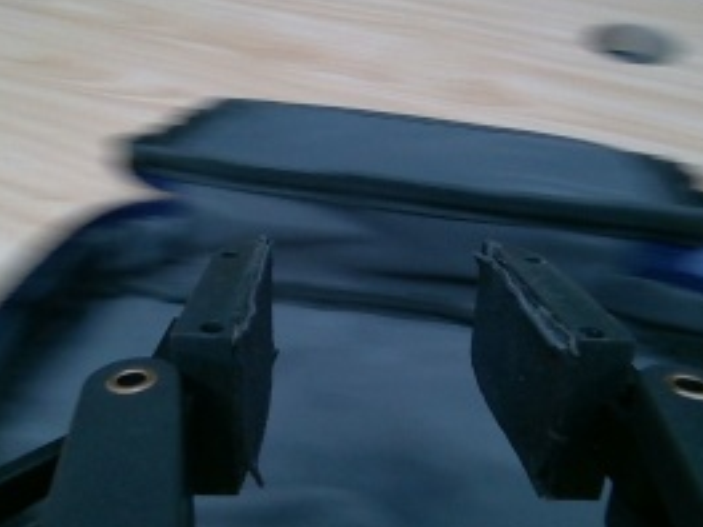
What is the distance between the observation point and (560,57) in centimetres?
32.7

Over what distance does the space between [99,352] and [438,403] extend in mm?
114

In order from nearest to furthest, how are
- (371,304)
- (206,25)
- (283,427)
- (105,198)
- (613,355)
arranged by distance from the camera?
(613,355)
(283,427)
(371,304)
(105,198)
(206,25)

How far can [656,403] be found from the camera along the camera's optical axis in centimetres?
6.6

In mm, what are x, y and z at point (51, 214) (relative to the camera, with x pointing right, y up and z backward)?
(-126, 21, -238)

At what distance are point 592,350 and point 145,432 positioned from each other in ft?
0.174

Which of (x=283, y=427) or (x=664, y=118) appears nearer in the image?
(x=283, y=427)

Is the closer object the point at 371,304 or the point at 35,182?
the point at 371,304

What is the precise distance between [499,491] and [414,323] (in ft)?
0.200

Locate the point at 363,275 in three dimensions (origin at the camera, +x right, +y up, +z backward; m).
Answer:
(0.004, -0.004, -0.213)

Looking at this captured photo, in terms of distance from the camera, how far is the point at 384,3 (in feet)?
1.210

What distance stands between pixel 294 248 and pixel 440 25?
0.681ft

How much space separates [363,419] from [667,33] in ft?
1.005

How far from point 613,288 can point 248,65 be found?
22.0cm

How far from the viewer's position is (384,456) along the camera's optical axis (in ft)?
0.560

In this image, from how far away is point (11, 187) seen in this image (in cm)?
24.9

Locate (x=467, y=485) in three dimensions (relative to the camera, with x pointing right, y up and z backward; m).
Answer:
(0.033, -0.063, -0.165)

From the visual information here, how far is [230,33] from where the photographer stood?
1.125 ft

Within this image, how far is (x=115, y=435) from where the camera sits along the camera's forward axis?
0.059m

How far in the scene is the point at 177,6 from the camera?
14.39 inches

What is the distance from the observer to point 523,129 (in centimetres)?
28.0

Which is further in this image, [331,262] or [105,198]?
[105,198]

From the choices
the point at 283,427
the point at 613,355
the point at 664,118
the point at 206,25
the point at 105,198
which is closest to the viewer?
the point at 613,355
